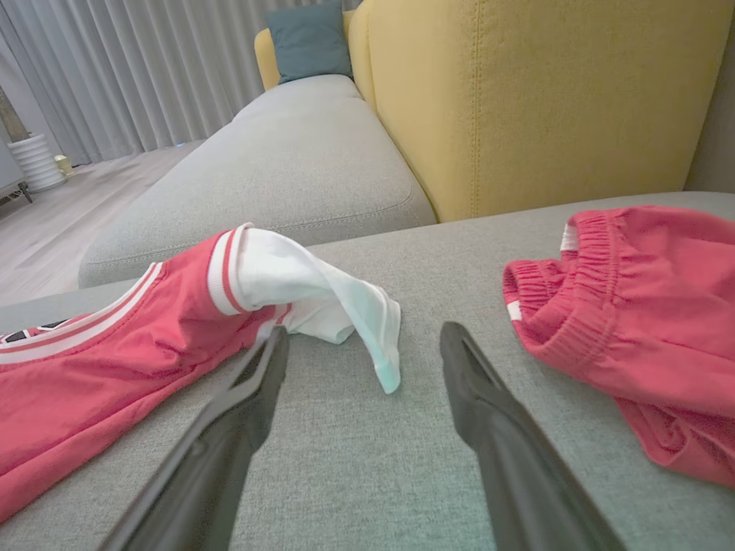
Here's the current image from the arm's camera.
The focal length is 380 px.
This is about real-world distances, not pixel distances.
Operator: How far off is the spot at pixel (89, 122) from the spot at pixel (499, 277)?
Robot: Roughly 4.15 meters.
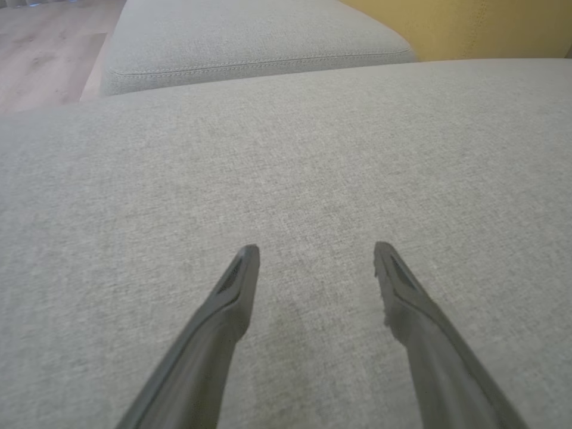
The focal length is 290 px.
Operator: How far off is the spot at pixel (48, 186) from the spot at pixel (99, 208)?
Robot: Roughly 0.04 meters.
